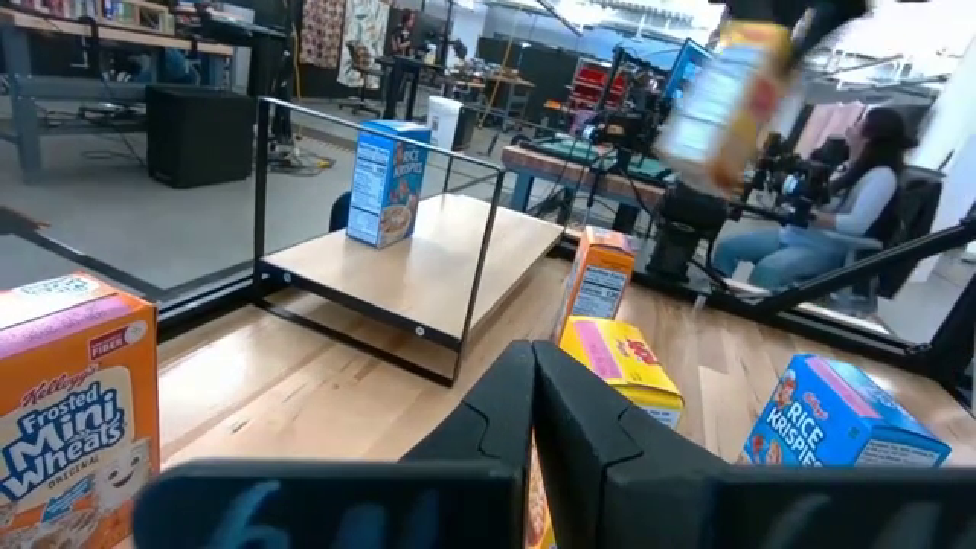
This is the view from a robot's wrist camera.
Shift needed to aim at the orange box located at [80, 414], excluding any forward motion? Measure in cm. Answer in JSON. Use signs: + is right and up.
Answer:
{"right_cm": -16.6, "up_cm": -5.6}
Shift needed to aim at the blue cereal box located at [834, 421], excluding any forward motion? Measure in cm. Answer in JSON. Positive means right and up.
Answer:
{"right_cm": 16.9, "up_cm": -10.2}
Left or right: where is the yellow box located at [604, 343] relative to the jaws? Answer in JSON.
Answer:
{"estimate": "right"}
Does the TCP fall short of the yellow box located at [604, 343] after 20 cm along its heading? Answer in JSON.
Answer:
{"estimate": false}
